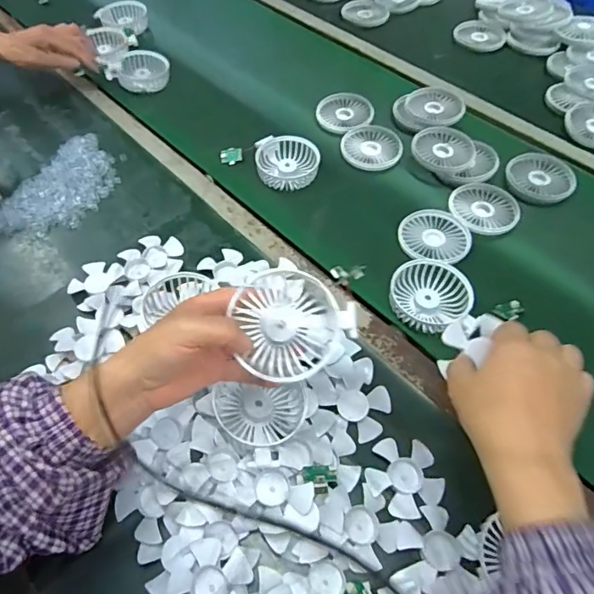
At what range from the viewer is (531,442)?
316 mm

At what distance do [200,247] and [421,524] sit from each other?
15.78 inches

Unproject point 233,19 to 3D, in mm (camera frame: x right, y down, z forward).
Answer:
(-139, -597, 1029)

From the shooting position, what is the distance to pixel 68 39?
75.9cm

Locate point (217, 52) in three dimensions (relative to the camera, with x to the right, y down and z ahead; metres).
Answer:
(-0.171, -0.517, 1.009)

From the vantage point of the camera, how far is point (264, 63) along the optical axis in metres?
0.985

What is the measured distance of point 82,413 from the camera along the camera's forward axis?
1.124 feet

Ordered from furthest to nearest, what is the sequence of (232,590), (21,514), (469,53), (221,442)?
1. (469,53)
2. (221,442)
3. (232,590)
4. (21,514)

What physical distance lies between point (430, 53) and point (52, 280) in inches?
30.38

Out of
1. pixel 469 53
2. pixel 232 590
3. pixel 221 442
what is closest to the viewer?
pixel 232 590

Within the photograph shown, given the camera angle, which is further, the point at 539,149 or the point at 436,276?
the point at 539,149

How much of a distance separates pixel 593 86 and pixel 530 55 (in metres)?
0.132

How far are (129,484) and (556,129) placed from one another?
0.791m

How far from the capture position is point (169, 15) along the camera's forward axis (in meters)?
1.045

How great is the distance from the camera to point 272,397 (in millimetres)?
478

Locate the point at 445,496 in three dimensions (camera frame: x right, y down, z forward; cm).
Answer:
(13.7, 18.7, 47.0)

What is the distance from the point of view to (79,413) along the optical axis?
1.124 feet

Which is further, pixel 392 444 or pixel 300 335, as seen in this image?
pixel 392 444

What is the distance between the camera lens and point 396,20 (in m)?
0.983

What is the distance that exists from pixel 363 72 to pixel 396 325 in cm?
57.6

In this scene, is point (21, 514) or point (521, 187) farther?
point (521, 187)

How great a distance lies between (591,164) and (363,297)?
425mm

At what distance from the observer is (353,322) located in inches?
15.61
